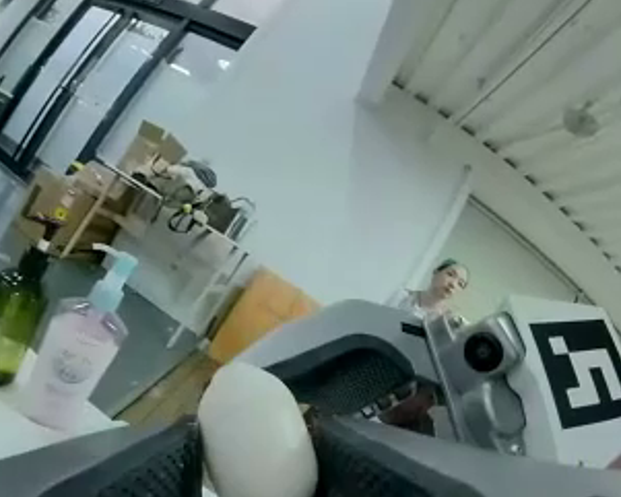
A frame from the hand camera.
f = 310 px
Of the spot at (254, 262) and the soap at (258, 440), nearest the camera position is the soap at (258, 440).
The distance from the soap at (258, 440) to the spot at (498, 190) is 3.0 metres.
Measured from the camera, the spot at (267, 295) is 2.2 metres away.
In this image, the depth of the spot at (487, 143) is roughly 2.5 metres.
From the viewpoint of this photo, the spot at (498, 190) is 2.5 metres away.
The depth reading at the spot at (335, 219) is 2.5 metres.
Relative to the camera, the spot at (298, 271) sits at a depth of 2.4 metres.
